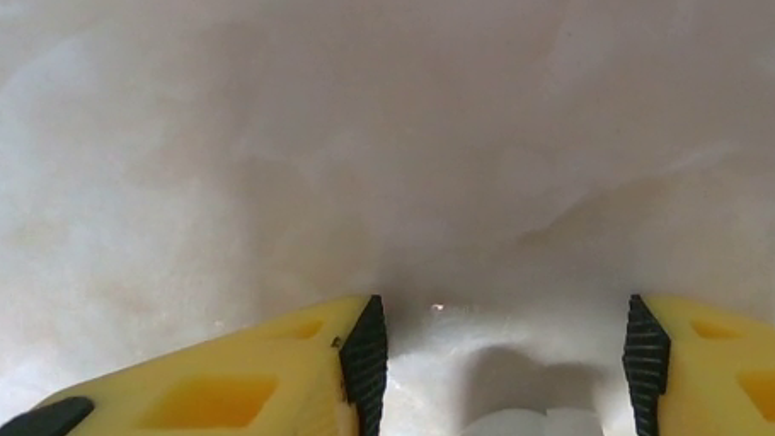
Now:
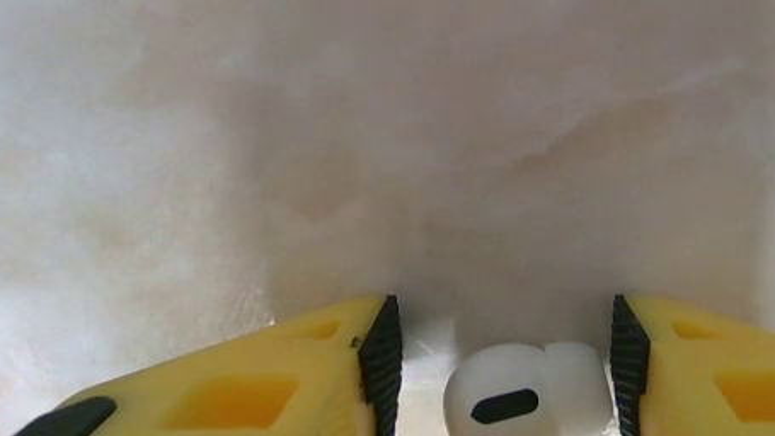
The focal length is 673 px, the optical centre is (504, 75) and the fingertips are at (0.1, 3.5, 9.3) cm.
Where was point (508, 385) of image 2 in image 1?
out of view
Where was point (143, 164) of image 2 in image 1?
[163, 237]
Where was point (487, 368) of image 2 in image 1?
[490, 432]
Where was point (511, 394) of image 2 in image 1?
out of view
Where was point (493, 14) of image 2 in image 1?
[494, 100]
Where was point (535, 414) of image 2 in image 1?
out of view
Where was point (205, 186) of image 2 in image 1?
[221, 257]
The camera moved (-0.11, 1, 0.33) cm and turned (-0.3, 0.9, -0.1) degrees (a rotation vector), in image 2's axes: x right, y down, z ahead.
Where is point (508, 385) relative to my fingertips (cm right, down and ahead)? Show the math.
Same point in image 1: out of view, so can't triangulate
Estimated depth: about 8.5 cm
Right of the camera = (x - centre x) * depth / focal length = (508 - 504) * 8.5 / 673 = 0.1 cm
Down from the camera = (y - centre y) * depth / focal length = (385 - 75) * 8.5 / 673 = 3.9 cm
From the fingertips = (right, down, depth) - fingertips = (0.1, 3.9, 8.5) - (0.1, 3.5, 9.3) = (0.0, 0.4, -0.8) cm
Would the fingertips close on that exact spot? yes
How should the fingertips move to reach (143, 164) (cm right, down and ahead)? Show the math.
Same point in image 1: (163, 237)
Lens distortion: small
With the camera's turn undone = (163, 237) rotated by (0.3, -0.9, 0.1) degrees = (150, 234)
Shift in y = 234 - 164 = 70 px
Pixels from centre = 234 - 75 = 159 px
Depth = (focal length * move down - pixels from centre * move ahead) / shift = (673 * 1 - 159 * 0.33) / 70 = (673 - 52.47) / 70 = 620.53 / 70 = 8.9 cm
Right of the camera = (x - centre x) * depth / focal length = (143 - 504) * 8.9 / 673 = -4.8 cm
Down from the camera = (y - centre y) * depth / focal length = (164 - 75) * 8.9 / 673 = 1.2 cm
From the fingertips = (right, down, depth) - fingertips = (-4.8, 1.2, 8.9) - (0.1, 3.5, 9.3) = (-4.9, -2.3, -0.4) cm
Would the fingertips close on that exact spot? no
